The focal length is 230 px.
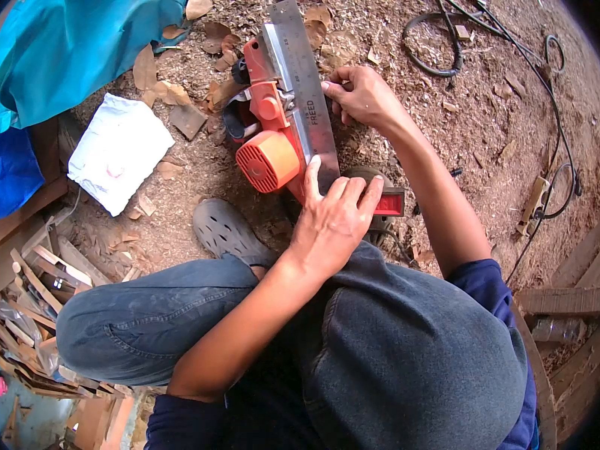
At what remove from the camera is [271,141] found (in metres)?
0.268

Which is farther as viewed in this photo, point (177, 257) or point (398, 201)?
point (177, 257)

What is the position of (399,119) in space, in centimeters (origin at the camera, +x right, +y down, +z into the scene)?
(12.5, -13.0, 24.5)

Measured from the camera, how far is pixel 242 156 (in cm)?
27.5

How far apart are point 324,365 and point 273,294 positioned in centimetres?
13.3

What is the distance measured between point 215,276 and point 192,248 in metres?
0.215

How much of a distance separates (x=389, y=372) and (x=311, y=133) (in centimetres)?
27.0

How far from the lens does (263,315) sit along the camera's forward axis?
0.246m

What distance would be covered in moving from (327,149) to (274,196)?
182 mm

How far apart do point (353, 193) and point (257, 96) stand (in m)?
0.168

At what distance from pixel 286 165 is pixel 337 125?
133mm

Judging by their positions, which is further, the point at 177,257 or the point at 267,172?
the point at 177,257

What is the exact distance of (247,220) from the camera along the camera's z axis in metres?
0.483

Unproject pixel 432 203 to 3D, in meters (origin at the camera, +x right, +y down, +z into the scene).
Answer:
(0.176, -0.029, 0.269)

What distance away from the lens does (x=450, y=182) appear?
0.249m

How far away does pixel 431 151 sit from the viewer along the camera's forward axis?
24.8cm

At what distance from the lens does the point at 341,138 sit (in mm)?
364

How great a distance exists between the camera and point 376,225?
16.06 inches

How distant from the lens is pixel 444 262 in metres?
0.299

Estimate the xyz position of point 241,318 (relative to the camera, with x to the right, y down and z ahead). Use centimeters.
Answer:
(-6.7, 10.8, 24.7)

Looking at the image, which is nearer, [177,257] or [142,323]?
[142,323]
